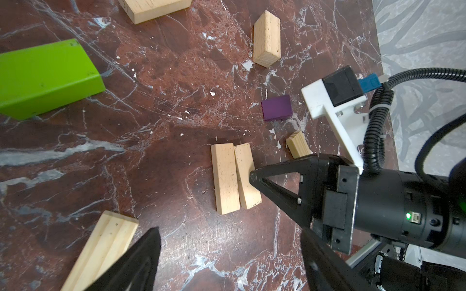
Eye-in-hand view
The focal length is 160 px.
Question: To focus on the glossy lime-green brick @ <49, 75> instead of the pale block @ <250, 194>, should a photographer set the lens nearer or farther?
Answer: Nearer

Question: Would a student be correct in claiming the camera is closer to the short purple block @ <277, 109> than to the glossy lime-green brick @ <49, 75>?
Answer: No

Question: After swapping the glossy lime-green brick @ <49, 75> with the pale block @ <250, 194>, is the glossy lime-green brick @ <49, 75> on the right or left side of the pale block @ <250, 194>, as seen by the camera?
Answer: Right

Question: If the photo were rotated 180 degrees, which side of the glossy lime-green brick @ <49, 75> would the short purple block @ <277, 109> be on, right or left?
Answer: Left

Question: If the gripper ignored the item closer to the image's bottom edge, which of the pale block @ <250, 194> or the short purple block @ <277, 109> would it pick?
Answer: The short purple block

